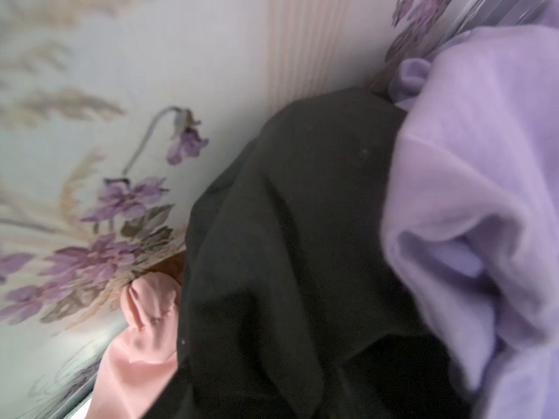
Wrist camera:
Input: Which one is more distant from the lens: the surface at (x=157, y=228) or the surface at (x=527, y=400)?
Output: The surface at (x=157, y=228), I'd say.
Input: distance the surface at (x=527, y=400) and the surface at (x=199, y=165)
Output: That's roughly 4.9 inches.
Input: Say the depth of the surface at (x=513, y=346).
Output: The surface at (x=513, y=346) sits about 2.7 inches away.
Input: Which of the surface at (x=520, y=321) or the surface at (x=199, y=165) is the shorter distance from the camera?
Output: the surface at (x=520, y=321)
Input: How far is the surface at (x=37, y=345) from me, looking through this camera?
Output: About 4.0 inches from the camera.
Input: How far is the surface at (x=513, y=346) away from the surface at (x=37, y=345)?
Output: Somewhere around 7.1 inches.
